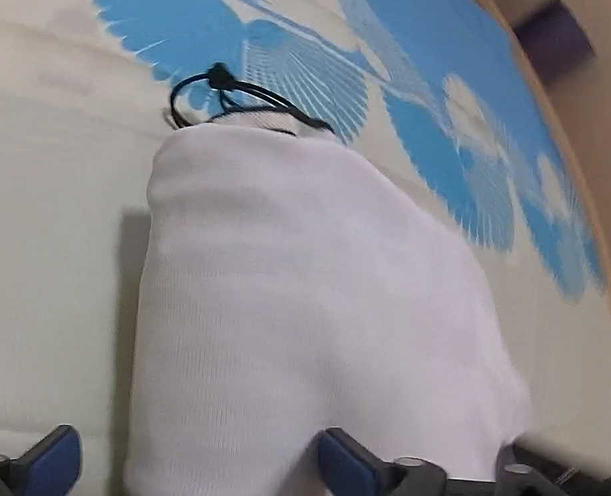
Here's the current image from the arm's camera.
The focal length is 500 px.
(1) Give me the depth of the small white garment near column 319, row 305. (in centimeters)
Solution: 17.7 centimeters
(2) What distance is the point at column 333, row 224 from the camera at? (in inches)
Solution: 7.4 inches
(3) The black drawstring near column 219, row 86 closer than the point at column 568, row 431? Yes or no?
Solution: yes
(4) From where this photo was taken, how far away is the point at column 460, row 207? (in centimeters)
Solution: 51.7 centimeters
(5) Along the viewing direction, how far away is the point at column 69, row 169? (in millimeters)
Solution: 222 millimeters
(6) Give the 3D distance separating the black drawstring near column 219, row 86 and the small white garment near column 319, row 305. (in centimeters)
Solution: 20.8 centimeters
